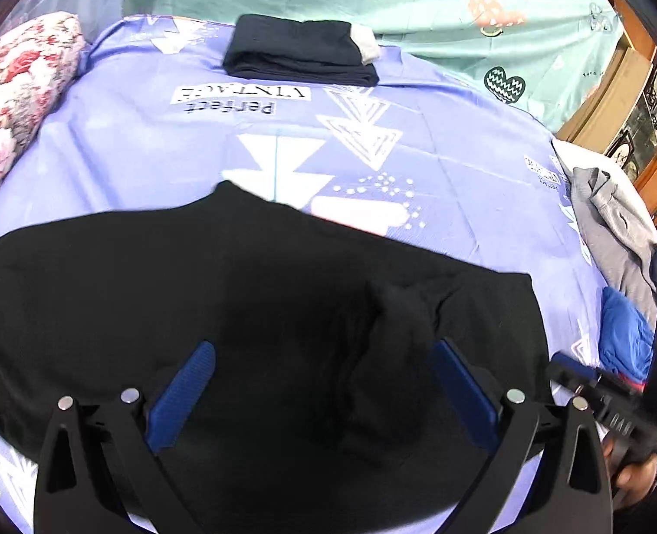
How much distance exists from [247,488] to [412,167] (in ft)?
1.07

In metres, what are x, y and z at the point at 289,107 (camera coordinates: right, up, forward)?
(-0.044, 0.180, 0.263)

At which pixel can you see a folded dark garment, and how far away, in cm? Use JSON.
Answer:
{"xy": [301, 53], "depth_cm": 27.3}

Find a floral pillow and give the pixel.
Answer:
(14, 84)

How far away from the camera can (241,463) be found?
114mm

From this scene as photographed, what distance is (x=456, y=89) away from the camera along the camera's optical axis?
1.228ft

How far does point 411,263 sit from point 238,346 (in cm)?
13.7

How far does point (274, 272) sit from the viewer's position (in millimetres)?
173

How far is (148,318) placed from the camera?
13.4cm

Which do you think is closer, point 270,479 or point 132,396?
point 132,396

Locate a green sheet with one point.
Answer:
(453, 31)

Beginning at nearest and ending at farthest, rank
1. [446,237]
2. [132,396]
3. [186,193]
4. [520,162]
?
[132,396] → [186,193] → [446,237] → [520,162]

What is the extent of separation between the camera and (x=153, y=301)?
0.456 feet

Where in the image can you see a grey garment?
(609, 222)

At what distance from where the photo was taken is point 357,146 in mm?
271

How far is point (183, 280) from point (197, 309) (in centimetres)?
2.2

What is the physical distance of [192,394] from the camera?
8.3 cm

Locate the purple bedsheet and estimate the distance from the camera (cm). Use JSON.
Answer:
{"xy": [453, 170], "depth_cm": 30.0}

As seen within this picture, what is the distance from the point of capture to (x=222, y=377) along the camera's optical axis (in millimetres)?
135

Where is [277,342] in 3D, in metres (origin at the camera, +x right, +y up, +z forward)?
(-0.030, -0.045, 0.153)

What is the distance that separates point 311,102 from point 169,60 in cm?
24.5
